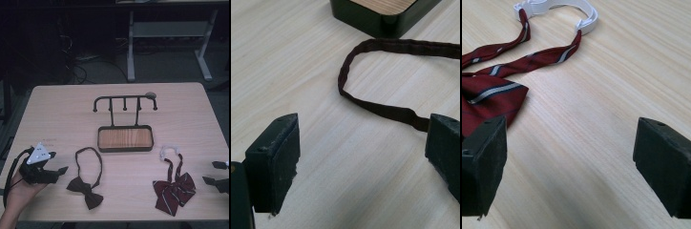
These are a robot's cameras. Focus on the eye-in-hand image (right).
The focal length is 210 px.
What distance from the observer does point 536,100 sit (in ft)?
0.504

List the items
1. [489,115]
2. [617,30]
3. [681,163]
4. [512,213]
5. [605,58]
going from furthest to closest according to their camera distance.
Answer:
[617,30] → [605,58] → [489,115] → [512,213] → [681,163]

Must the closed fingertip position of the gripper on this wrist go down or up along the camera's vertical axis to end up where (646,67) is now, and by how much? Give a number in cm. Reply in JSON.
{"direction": "up", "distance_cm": 4.8}

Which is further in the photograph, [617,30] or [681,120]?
[617,30]

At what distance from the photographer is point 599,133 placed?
0.146 m

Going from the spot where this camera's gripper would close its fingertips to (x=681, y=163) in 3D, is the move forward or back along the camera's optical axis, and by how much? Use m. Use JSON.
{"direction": "back", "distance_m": 0.041}

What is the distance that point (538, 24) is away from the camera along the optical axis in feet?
0.643

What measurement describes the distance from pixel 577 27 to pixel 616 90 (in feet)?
0.234

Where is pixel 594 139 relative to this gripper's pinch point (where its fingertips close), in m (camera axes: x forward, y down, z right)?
(0.031, 0.009, 0.017)

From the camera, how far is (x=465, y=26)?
185mm

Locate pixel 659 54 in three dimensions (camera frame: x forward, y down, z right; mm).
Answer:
(191, -52, 71)

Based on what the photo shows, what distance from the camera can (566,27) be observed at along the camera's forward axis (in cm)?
19.6

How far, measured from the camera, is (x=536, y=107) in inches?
5.94

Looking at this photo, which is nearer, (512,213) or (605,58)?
(512,213)

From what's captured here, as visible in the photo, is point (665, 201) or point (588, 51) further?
point (588, 51)

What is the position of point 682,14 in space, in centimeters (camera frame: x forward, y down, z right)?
(22.1, -10.0, 10.5)

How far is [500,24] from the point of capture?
19.1cm

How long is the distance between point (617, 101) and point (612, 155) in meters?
0.043

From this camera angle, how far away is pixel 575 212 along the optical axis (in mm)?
120

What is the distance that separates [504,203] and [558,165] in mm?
40

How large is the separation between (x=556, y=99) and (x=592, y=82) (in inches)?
1.28

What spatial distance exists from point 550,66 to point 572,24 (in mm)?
58

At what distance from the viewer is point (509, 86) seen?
0.144 meters

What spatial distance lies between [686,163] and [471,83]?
135mm

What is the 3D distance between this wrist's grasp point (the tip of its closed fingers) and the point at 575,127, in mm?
34

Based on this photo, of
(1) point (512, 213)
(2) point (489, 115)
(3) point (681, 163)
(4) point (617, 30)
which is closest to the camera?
(3) point (681, 163)

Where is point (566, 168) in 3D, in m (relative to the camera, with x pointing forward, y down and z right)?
(0.132, 0.034, -0.007)
